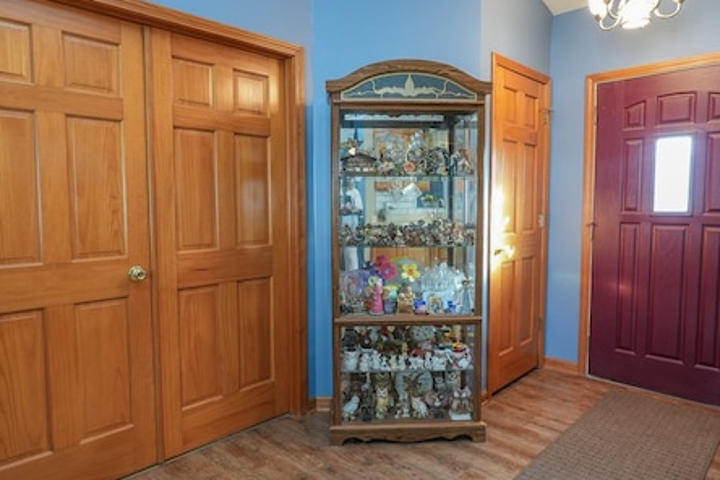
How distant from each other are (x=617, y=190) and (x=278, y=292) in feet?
7.74

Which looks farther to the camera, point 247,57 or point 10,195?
point 247,57

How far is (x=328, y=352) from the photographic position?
9.09 ft

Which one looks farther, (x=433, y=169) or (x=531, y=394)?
(x=531, y=394)

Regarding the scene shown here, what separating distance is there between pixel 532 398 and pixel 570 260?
104 cm

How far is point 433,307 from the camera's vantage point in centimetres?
255

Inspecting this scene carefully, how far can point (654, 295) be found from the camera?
3.09 meters

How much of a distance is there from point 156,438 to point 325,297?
3.60ft

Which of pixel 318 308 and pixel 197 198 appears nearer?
pixel 197 198

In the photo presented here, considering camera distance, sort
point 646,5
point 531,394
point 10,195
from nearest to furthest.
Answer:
point 10,195
point 646,5
point 531,394

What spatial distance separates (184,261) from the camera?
2.26 meters

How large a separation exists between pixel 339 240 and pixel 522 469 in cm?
141

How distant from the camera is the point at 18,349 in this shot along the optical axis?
1.82 metres

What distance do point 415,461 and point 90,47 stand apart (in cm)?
237

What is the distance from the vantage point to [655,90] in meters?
3.00

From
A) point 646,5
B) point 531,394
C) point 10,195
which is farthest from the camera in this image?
point 531,394

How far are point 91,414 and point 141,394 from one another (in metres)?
0.21

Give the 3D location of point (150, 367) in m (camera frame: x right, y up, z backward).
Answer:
(-0.98, -0.59, -2.19)

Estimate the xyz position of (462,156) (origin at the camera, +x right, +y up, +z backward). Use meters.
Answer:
(0.56, 0.46, -2.54)

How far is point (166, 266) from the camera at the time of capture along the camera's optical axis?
2.19m

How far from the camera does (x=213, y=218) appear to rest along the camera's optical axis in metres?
2.36

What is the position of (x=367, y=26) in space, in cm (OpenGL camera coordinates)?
(4, 121, -263)

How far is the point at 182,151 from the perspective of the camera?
2.23 m
